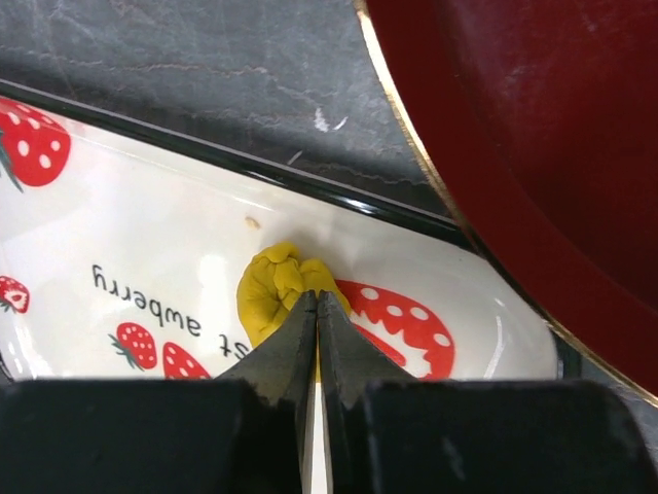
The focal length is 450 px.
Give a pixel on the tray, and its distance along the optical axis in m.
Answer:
(145, 232), 0.210 m

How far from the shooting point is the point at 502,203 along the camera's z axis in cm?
11.4

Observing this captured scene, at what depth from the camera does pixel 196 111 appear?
169 millimetres

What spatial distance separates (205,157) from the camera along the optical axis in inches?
6.55

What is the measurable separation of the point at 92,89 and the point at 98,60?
0.046 feet

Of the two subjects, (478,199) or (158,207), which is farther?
(158,207)

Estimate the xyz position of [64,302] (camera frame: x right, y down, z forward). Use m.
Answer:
(-0.168, 0.035, 0.278)

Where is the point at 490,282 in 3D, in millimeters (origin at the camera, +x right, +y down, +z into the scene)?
(50, 11, 138)

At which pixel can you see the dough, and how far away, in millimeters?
[270,286], 163 millimeters

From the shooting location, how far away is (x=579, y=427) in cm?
3.3

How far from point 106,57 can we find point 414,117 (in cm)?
14.1

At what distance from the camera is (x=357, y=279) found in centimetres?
16.3

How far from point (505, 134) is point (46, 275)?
0.908 ft

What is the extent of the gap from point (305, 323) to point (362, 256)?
0.053 meters

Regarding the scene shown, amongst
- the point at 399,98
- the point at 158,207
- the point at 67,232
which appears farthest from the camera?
the point at 67,232

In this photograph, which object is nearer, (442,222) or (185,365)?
(442,222)

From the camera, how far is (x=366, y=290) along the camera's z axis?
163mm

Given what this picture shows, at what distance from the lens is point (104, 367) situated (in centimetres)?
28.9

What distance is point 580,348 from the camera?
0.357ft
